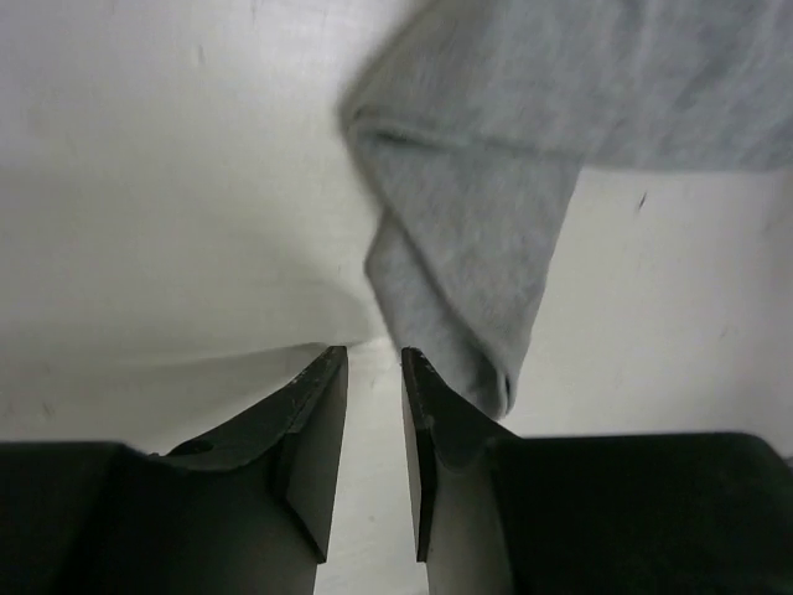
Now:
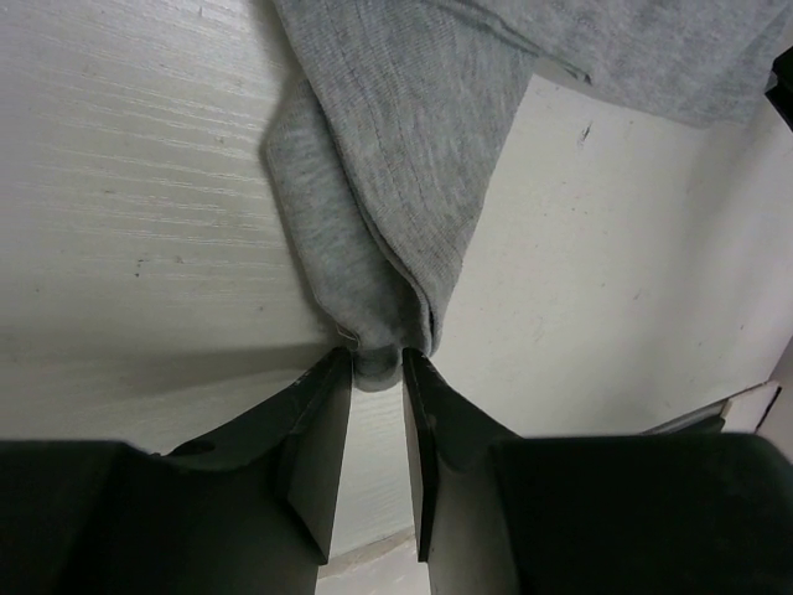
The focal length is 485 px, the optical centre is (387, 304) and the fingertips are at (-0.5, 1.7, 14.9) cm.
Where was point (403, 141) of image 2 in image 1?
[473, 247]
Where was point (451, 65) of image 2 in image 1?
[507, 185]
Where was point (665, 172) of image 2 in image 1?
[735, 218]
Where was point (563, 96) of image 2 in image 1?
[614, 179]
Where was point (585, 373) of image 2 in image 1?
[675, 413]
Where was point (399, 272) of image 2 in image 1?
[476, 347]
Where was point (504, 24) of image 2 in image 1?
[548, 147]
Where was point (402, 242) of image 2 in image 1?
[477, 323]
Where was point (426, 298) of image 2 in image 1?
[501, 365]
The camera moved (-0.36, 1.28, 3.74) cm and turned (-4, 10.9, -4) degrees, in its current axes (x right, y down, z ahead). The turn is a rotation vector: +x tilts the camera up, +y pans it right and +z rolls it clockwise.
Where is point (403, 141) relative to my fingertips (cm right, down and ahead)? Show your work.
Match in image 1: (473, 247)
Lens distortion: small
With the camera's turn undone = (473, 247) rotated by (4, -10.9, 4) degrees = (385, 216)
Parallax in y = 216 - 141 = 75 px
Pixels from centre = 216 - 304 = -88 px
Depth = (focal length * move down - pixels from centre * move ahead) / parallax = (485 * 1.28 - (-88) * 3.74) / 75 = (620.8 - (-329.12)) / 75 = 949.92 / 75 = 12.7 cm
Right of the camera = (x - centre x) * depth / focal length = (403 - 387) * 12.7 / 485 = 0.4 cm
Down from the camera = (y - centre y) * depth / focal length = (141 - 304) * 12.7 / 485 = -4.3 cm
From the fingertips = (right, down, depth) - fingertips = (0.4, -4.3, 12.7) - (-0.5, 1.7, 14.9) = (0.9, -6.0, -2.2) cm
Between the fingers? no
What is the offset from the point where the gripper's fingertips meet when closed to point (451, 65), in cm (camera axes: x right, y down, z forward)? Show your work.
Match in image 1: (507, 185)
Lens distortion: small
With the camera's turn undone = (507, 185) rotated by (4, -10.9, 4) degrees = (423, 158)
Parallax in y = 158 - 65 = 93 px
Pixels from centre = 158 - 304 = -146 px
Depth = (focal length * move down - pixels from centre * move ahead) / parallax = (485 * 1.28 - (-146) * 3.74) / 93 = (620.8 - (-546.04)) / 93 = 1166.84 / 93 = 12.5 cm
Right of the camera = (x - centre x) * depth / focal length = (451 - 387) * 12.5 / 485 = 1.6 cm
Down from the camera = (y - centre y) * depth / focal length = (65 - 304) * 12.5 / 485 = -6.2 cm
From the fingertips = (right, down, depth) - fingertips = (1.6, -6.2, 12.5) - (-0.5, 1.7, 14.9) = (2.1, -7.9, -2.4) cm
Between the fingers? no
